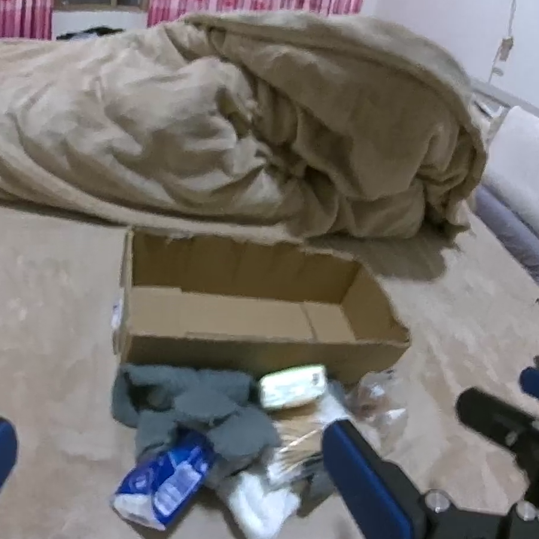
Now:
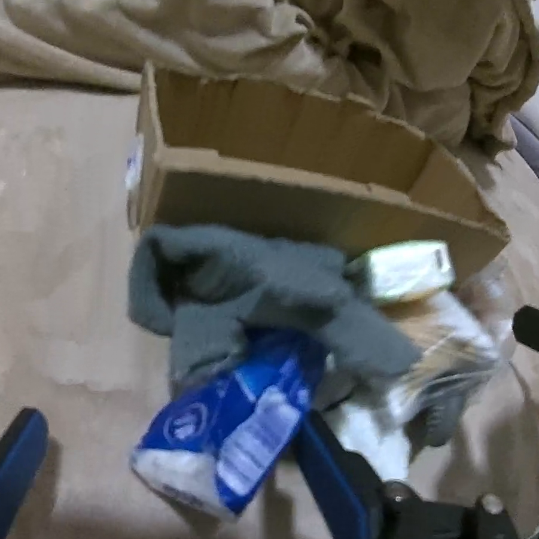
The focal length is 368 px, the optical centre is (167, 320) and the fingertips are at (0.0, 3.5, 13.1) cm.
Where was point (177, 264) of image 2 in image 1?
[140, 387]
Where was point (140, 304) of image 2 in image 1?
[118, 409]
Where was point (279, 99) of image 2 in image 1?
[226, 248]
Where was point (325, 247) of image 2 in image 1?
[238, 373]
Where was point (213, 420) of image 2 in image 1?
[154, 477]
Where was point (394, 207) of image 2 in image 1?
[287, 344]
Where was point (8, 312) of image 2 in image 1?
[36, 409]
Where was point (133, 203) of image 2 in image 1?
[116, 338]
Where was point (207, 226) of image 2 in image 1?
[156, 366]
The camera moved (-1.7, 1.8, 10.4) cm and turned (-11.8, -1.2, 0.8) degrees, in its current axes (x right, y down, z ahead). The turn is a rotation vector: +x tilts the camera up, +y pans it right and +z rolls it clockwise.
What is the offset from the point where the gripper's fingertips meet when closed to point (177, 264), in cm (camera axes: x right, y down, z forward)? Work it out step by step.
Same point in image 1: (140, 387)
Lens distortion: too large to triangulate
Estimated depth: about 14.8 cm
Right of the camera = (x - centre x) * depth / focal length = (177 - 167) * 14.8 / 368 = 0.4 cm
Down from the camera = (y - centre y) * depth / focal length = (264 - 320) * 14.8 / 368 = -2.3 cm
From the fingertips = (right, down, depth) - fingertips = (0.4, -2.3, 14.8) - (0.0, 3.5, 13.1) = (0.4, -5.8, 1.7) cm
Is that point where the fingertips would close? no
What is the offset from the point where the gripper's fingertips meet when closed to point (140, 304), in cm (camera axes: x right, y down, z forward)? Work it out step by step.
Same point in image 1: (118, 409)
Lens distortion: too large to triangulate
Estimated depth: about 16.3 cm
Right of the camera = (x - centre x) * depth / focal length = (140 - 167) * 16.3 / 368 = -1.2 cm
Down from the camera = (y - centre y) * depth / focal length = (304 - 320) * 16.3 / 368 = -0.7 cm
From the fingertips = (right, down, depth) - fingertips = (-1.2, -0.7, 16.3) - (0.0, 3.5, 13.1) = (-1.2, -4.2, 3.2) cm
Is that point where the fingertips would close? no
